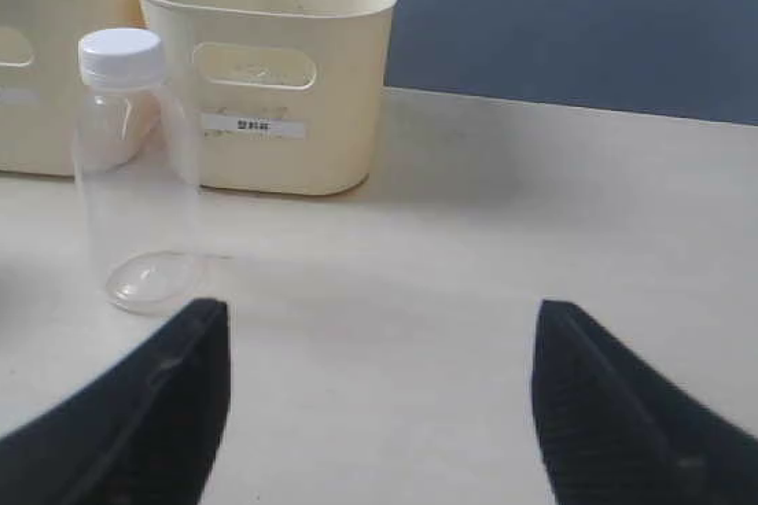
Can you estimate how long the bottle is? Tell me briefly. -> 15.9 cm.
